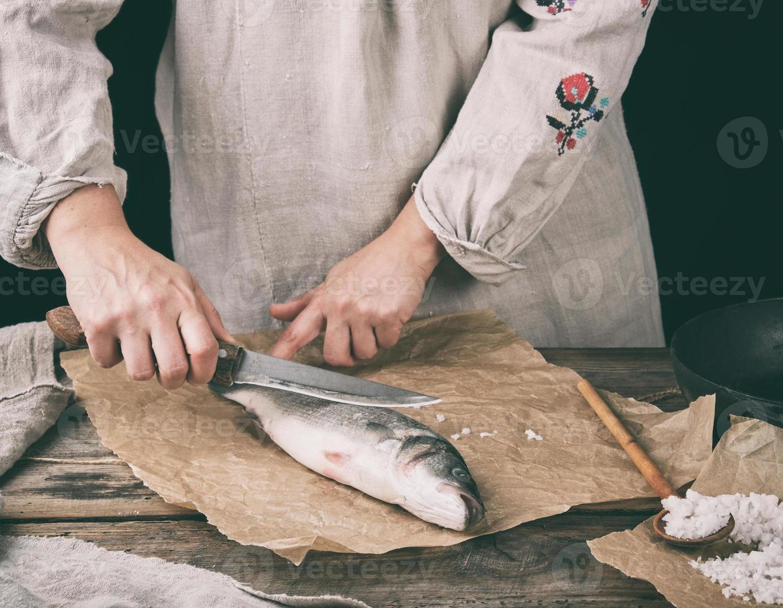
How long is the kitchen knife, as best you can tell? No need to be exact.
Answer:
329 mm.
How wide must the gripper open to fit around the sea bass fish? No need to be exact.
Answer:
64 mm.
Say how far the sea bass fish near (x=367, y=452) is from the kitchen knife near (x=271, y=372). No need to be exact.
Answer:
123 mm.
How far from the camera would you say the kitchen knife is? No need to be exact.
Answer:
980 mm.
